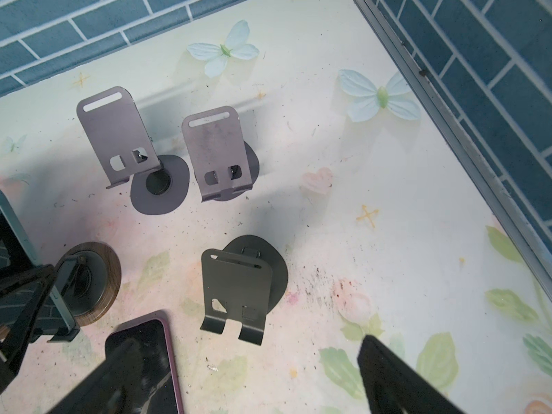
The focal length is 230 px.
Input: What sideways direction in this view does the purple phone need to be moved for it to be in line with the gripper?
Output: right
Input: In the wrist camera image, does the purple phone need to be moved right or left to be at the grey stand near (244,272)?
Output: right
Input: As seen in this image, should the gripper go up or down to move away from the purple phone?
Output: up
